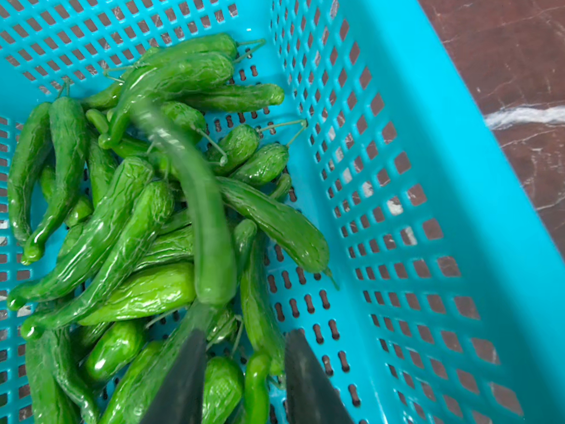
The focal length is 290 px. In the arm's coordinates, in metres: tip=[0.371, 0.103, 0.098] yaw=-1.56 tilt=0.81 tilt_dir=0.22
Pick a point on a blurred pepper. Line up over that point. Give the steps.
Blurred pepper: pixel (205, 215)
Where the gripper would land: (268, 322)
Gap right in the image: about -0.031 m
Gap up in the image: about 0.050 m
Image right, in the arm's axes = (cos(yaw), sin(yaw)) = (cos(-1.56), sin(-1.56)) = (0.011, -1.000)
Image up, in the arm's axes = (-sin(yaw), cos(yaw)) = (1.000, 0.011)
Move = gap right * image right + gap up * image up = -0.031 * (0.011, -1.000) + 0.050 * (1.000, 0.011) = (0.050, 0.032) m
Target = tip + move = (0.371, 0.103) + (0.050, 0.032) = (0.421, 0.135) m
Length of the move = sqrt(0.050^2 + 0.032^2) = 0.059 m
Lined up before the move (within 0.02 m)? 0.059 >= 0.02, so no
